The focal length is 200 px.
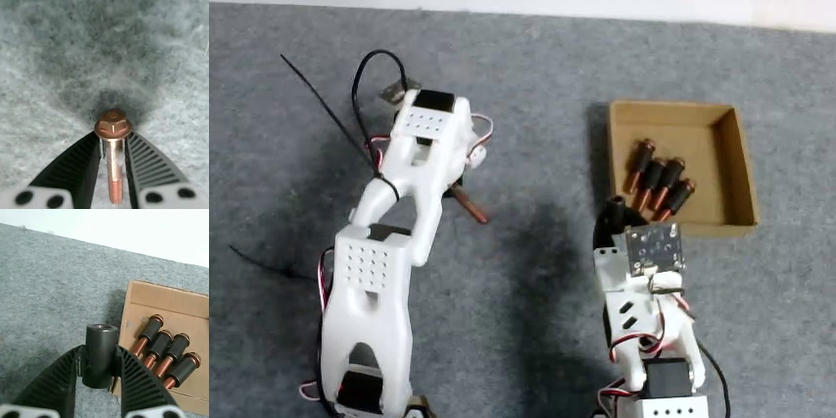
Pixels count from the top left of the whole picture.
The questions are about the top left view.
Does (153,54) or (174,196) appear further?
(153,54)

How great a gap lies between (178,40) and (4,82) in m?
0.098

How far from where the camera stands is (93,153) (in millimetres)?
107

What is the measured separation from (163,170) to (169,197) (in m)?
0.017

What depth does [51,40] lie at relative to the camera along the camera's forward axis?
0.103m

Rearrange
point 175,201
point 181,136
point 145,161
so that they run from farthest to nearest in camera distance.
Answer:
point 181,136 → point 145,161 → point 175,201

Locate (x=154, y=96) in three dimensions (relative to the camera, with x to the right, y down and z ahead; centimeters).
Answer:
(2.8, -0.5, 10.8)

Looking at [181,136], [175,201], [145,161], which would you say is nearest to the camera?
[175,201]

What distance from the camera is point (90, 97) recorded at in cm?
11.3

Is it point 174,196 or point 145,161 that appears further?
point 145,161

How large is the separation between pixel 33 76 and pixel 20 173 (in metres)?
0.074

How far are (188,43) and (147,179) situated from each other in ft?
0.222

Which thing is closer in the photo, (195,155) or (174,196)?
(174,196)

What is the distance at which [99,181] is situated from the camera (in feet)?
0.455

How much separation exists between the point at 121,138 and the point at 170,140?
0.033m

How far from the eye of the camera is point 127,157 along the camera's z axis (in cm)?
10.4

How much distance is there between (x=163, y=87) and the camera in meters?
0.106

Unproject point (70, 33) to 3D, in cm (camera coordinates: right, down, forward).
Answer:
(-1.7, -3.6, 10.0)

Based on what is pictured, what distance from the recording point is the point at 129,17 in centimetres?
9.4

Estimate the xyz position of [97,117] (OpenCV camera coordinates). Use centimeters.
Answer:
(-0.4, 0.8, 11.8)

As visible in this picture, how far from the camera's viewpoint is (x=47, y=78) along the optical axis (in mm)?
111

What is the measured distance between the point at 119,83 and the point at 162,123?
3.5 centimetres

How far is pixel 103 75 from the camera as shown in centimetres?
10.7
